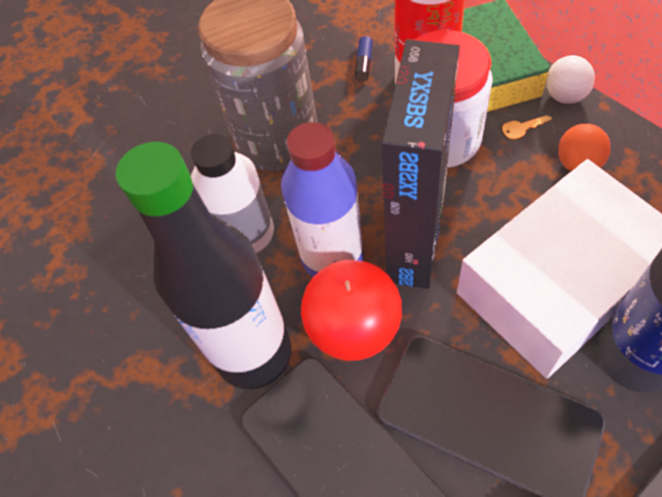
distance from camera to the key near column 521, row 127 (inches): 22.3
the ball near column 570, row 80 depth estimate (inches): 21.5
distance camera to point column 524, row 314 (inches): 16.4
